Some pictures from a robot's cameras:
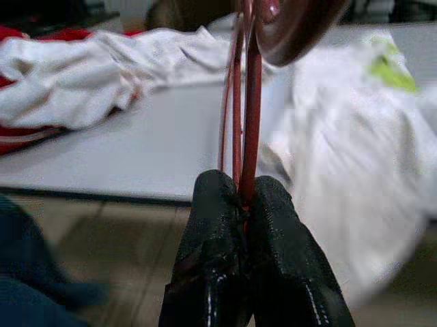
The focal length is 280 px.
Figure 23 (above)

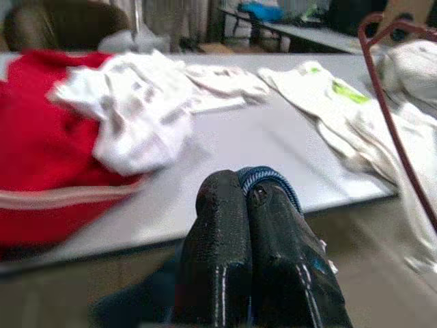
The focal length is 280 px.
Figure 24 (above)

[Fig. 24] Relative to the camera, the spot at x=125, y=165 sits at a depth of 24.9 cm.
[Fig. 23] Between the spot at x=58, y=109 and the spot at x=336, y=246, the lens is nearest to the spot at x=336, y=246.
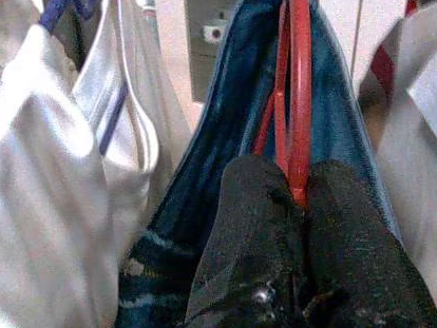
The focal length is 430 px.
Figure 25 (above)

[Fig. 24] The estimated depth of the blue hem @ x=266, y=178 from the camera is 8.8 cm.
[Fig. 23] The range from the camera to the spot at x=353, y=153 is 21.8 cm.
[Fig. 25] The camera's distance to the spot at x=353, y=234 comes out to 6.7 cm.
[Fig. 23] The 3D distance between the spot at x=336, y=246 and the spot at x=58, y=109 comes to 33.1 cm.
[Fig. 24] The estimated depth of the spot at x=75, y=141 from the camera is 23.6 cm.
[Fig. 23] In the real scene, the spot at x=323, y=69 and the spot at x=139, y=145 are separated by 30.1 cm, point to point.
